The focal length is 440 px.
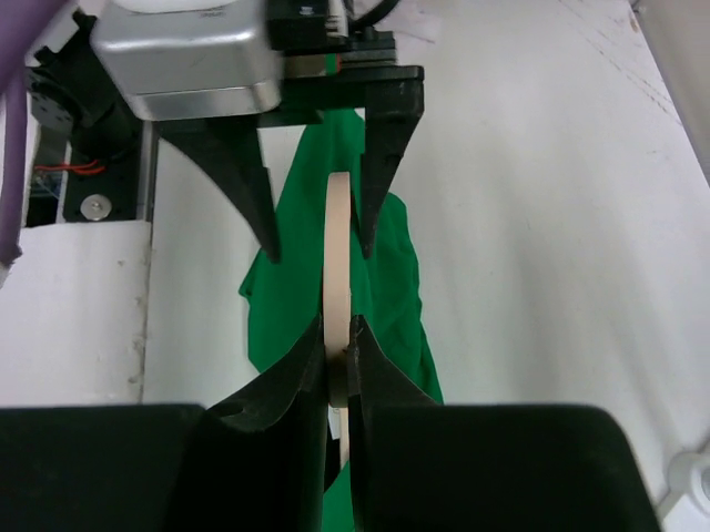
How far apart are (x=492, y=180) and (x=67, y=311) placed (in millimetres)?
484

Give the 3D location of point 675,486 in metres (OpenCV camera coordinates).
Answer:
(0.310, 0.212, 0.423)

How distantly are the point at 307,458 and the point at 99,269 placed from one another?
0.451 metres

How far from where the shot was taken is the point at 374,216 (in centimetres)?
23.4

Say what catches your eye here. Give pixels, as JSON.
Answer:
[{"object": "hanger", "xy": [338, 237]}]

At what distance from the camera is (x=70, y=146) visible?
487mm

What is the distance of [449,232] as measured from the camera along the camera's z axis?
0.502 m

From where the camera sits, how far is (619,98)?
1.991 ft

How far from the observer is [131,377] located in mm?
409

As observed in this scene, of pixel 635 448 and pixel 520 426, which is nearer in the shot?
pixel 520 426

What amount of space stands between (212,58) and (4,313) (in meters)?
0.437

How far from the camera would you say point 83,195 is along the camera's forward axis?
1.512 feet

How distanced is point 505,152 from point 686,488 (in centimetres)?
40.2

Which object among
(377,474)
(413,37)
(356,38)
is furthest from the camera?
(413,37)

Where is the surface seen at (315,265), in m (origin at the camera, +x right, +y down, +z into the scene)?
(-0.041, -0.004, 0.430)

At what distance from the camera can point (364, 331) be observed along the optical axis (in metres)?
0.126

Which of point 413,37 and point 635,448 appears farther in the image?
point 413,37

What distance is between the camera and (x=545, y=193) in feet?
1.760
